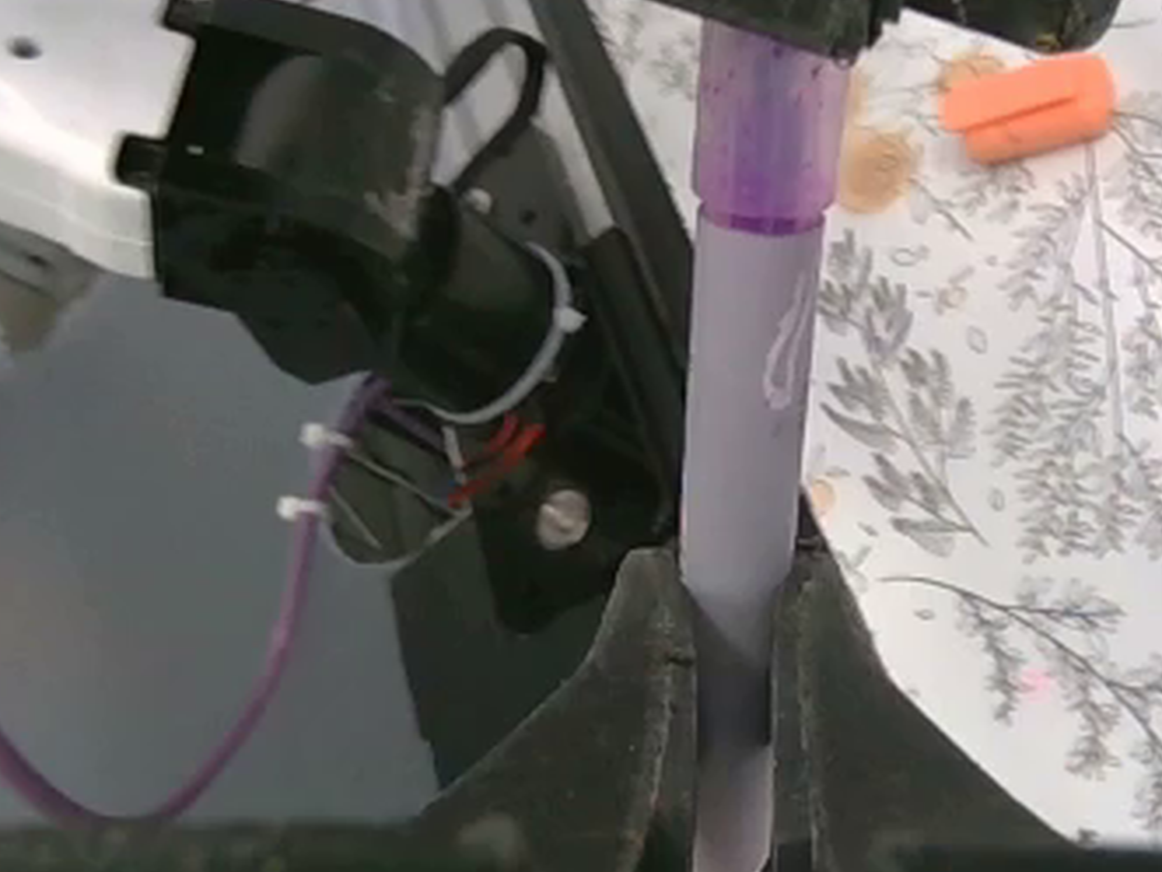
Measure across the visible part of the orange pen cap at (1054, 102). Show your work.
Real size ≈ 4.4 cm
Endpoints: (953, 131), (1111, 86)
Size in the image = √((1111 - 953)² + (131 - 86)²) = 164 px
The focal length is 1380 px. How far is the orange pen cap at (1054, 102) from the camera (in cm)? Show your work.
Depth = focal length × real size / size in the image = 1380 × 4.4 / 164 = 37.0 cm
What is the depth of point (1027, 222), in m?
0.375
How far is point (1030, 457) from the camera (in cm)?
34.5
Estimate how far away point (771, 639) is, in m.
0.133
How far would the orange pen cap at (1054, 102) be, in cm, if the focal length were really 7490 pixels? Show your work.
Depth = focal length × real size / size in the image = 7490 × 4.4 / 164 = 201.0 cm
